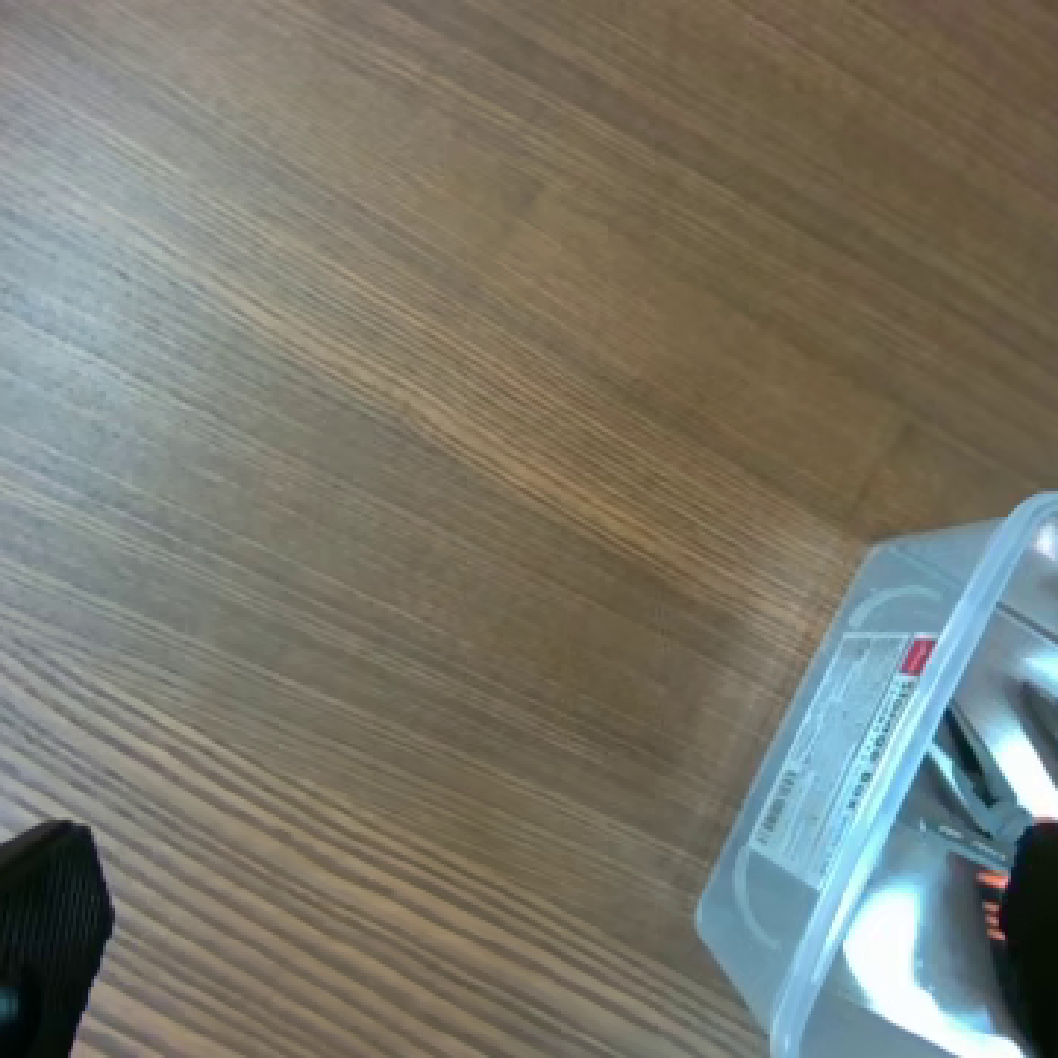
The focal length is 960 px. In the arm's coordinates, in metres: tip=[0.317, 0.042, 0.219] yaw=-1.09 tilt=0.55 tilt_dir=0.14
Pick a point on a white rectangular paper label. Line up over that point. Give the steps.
White rectangular paper label: pixel (877, 662)
Where the gripper would land: (417, 672)
Error right in the picture: about 0.137 m
Error up in the picture: about 0.007 m
Picture right, in the arm's axes = (cos(yaw), sin(yaw)) = (cos(-1.09), sin(-1.09)) = (0.462, -0.887)
Picture up, in the arm's axes = (-sin(yaw), cos(yaw)) = (0.887, 0.462)
Move = error right * picture right + error up * picture up = 0.137 * (0.462, -0.887) + 0.007 * (0.887, 0.462) = (0.070, -0.118) m
Goal = tip + move = (0.317, 0.042) + (0.070, -0.118) = (0.387, -0.076) m
Length of the move = sqrt(0.070^2 + (-0.118)^2) = 0.137 m
Lined up to begin with (within 0.02 m)? 0.137 >= 0.02, so no
